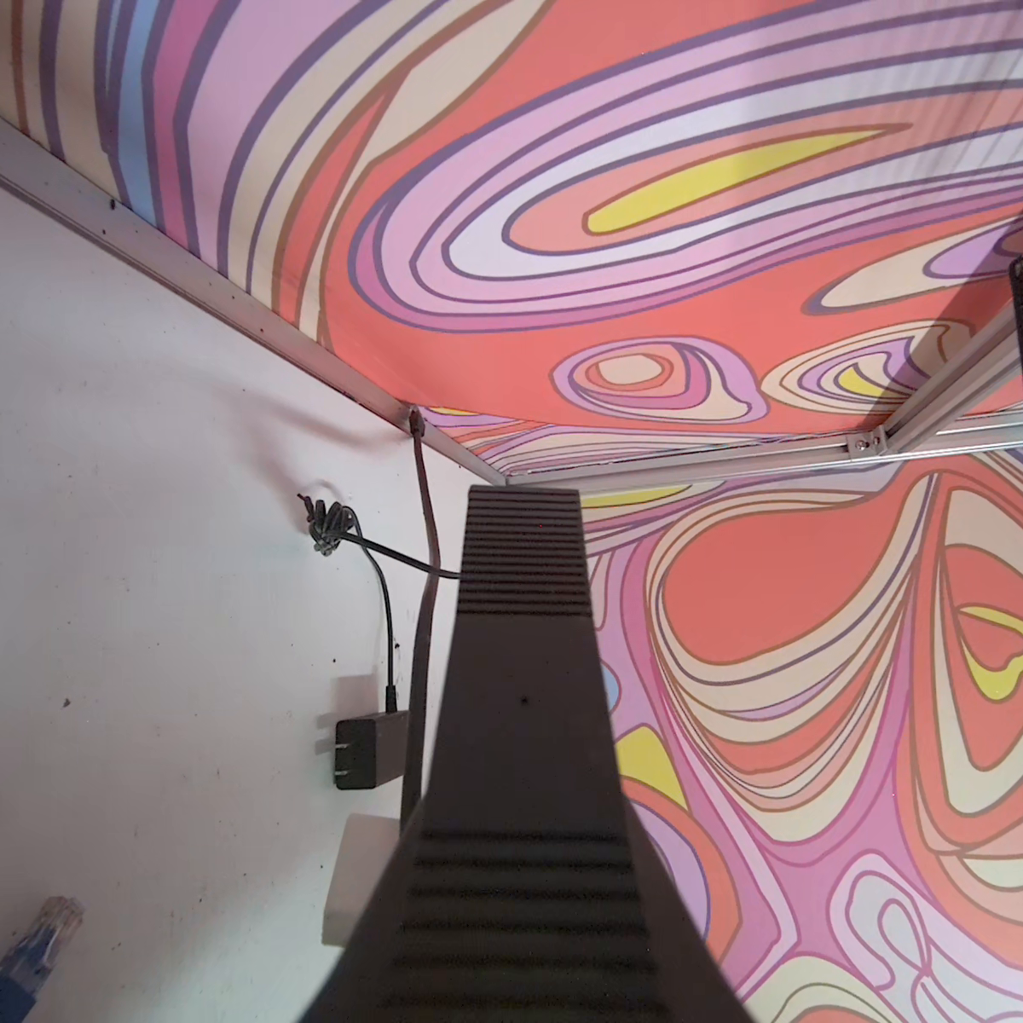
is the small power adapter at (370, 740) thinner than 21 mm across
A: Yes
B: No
B: No
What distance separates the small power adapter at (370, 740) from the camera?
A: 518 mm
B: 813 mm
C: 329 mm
C: 329 mm
